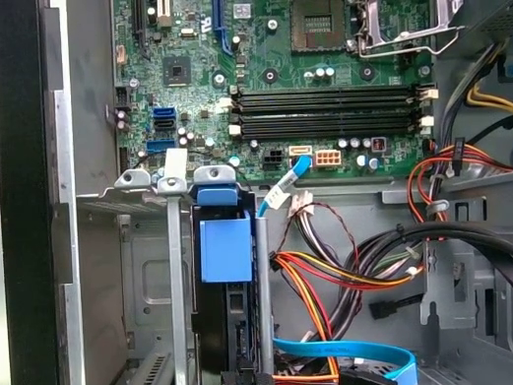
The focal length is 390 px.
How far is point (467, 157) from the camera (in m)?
0.262
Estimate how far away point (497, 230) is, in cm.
23.2
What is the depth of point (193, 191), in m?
0.166
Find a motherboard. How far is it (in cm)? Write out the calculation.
Pixel: (258, 84)
Endpoints: (116, 91), (419, 91)
Size in the image = 419 - 116 = 303 px
True size ≈ 22.5 cm
Depth = focal length * true size / size in the image = 390 * 22.5 / 303 = 29.0 cm
